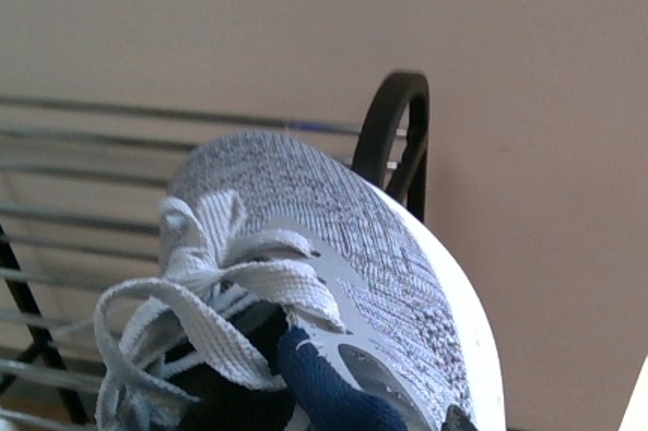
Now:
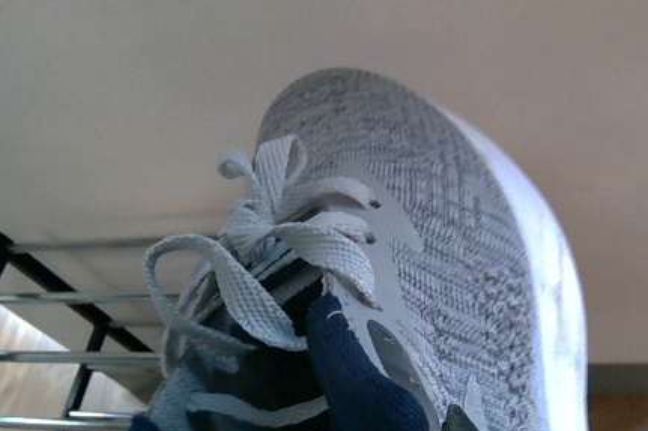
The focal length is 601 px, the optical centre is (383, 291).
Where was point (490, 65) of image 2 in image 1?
[458, 227]
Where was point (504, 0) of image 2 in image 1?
[475, 180]
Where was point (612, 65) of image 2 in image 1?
[549, 246]
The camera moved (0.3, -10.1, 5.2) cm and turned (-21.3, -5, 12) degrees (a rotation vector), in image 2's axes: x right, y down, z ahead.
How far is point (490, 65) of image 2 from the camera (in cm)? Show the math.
Match in image 1: (458, 227)
Lens distortion: small
With the camera's turn undone = (458, 227) rotated by (21.3, 5, -12) degrees = (482, -45)
Disparity in y = -45 − 65 = -110 px
Pixels from centre = -45 − 291 = -336 px
Depth = (focal length × move down − pixels from centre × move ahead) ÷ disparity = (601 × (-10.1) − (-336) × 5.2) ÷ (-110) = (-6070.1 − (-1747.2)) ÷ (-110) = -4322.9 ÷ (-110) = 39.3 cm
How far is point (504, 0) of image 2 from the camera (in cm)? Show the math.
Match in image 1: (475, 180)
Lens distortion: small
With the camera's turn undone = (475, 180) rotated by (21.3, 5, -12) degrees = (493, -112)
Disparity in y = -112 − 0 = -112 px
Pixels from centre = -112 − 291 = -403 px
Depth = (focal length × move down − pixels from centre × move ahead) ÷ disparity = (601 × (-10.1) − (-403) × 5.2) ÷ (-112) = (-6070.1 − (-2095.6)) ÷ (-112) = -3974.5 ÷ (-112) = 35.5 cm
